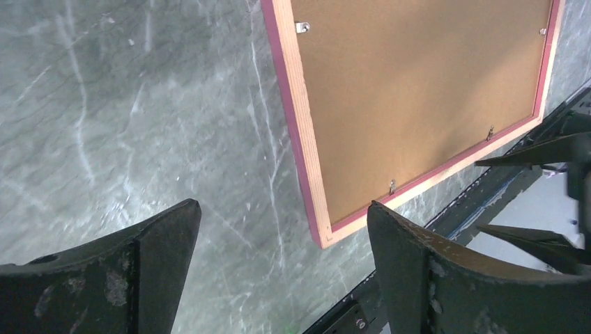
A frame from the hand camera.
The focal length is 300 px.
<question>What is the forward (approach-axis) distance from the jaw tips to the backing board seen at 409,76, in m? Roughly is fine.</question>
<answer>Approximately 0.21 m</answer>
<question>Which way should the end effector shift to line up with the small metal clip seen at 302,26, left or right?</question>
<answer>Right</answer>
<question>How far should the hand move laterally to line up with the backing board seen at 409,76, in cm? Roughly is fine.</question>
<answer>Right by 13 cm</answer>
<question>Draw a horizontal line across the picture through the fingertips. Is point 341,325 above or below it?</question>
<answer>Below</answer>
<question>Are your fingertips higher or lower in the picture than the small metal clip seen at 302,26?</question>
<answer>Lower</answer>
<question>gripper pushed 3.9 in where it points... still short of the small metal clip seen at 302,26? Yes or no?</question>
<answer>Yes</answer>
